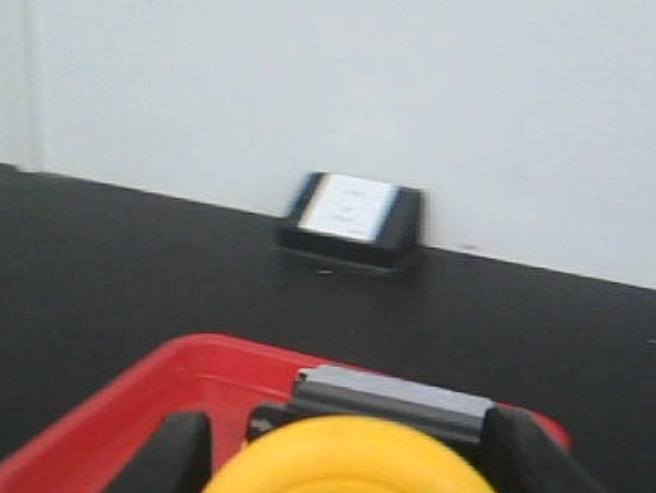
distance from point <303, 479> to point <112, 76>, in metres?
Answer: 1.141 metres
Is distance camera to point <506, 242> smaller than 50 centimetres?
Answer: no
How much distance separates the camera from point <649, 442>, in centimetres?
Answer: 69.7 centimetres
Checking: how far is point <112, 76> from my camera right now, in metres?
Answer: 1.181 metres
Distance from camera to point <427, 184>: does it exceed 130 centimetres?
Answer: no
